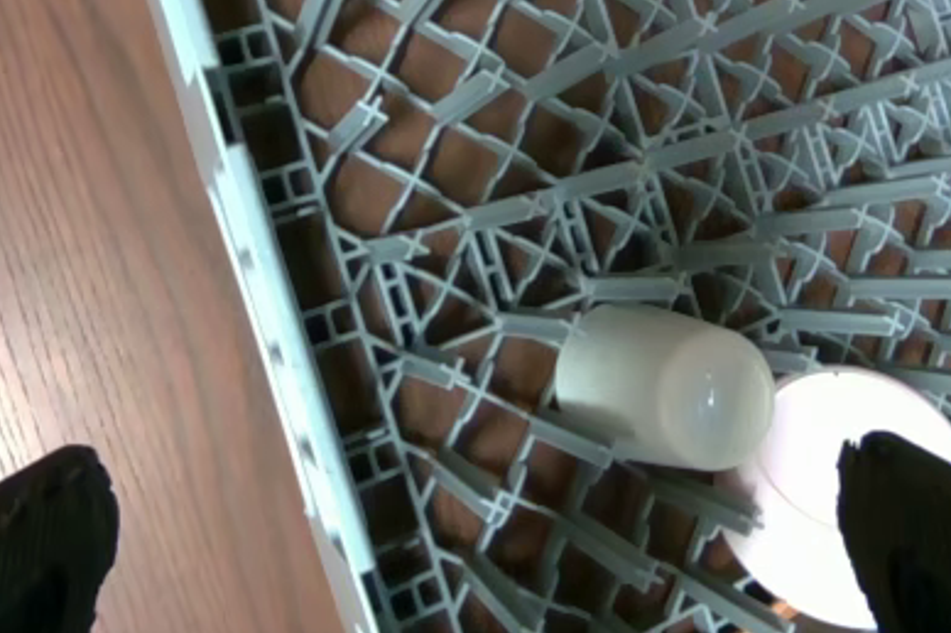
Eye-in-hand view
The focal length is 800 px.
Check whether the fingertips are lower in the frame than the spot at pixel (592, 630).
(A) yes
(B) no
B
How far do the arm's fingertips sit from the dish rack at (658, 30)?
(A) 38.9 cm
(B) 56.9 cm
A
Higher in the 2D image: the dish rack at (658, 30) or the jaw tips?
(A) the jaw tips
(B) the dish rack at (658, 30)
B
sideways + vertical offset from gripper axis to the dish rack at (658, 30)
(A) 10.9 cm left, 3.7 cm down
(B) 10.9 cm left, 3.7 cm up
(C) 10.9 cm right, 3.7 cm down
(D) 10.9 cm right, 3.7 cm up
C
